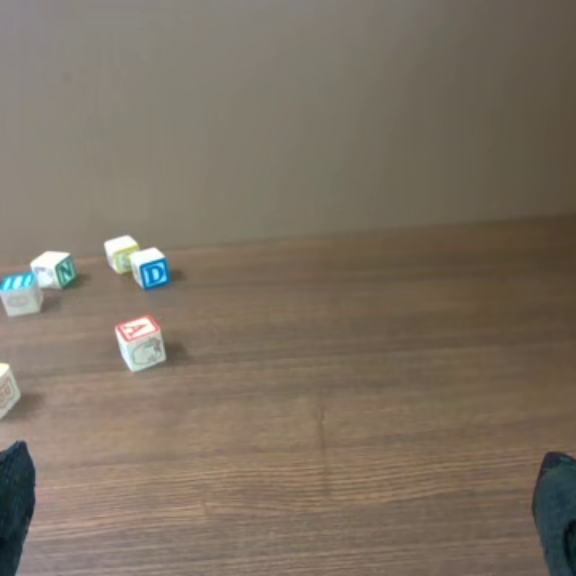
Prompt: Forward distance along the tool axis, fingertips to the animal-marked cube at column 138, row 333?
Response: 29.4 cm

Prompt: My fingers vs the animal-marked cube at column 138, row 333: how far apart, left to right?
Response: 12.1 cm left

